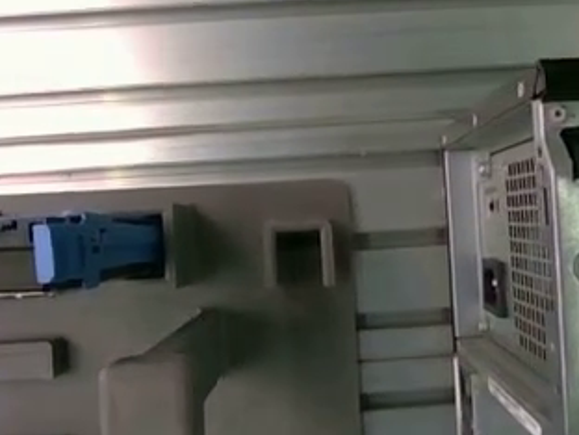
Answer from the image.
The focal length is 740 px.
Input: For the spot at [520, 261] and the spot at [201, 90], whose distance to the camera is larger?
Output: spot at [201, 90]
Input: For the spot at [550, 346] and the spot at [52, 17], whose distance to the camera is larger?
Output: spot at [52, 17]
Input: is the spot at [179, 290] closer than 20 centimeters to the camera
Output: No
Input: Please tell me the depth of the spot at [36, 207] as seen from the camera. Answer in centimeters. Number only.
Output: 36.9
Input: Estimate the camera's range to the spot at [461, 309]. Answer in centimeters. Number only.
Output: 35.3
Input: How distant is the spot at [550, 346] from the spot at [36, 207] (centimeters)? Number only.
Output: 26.1
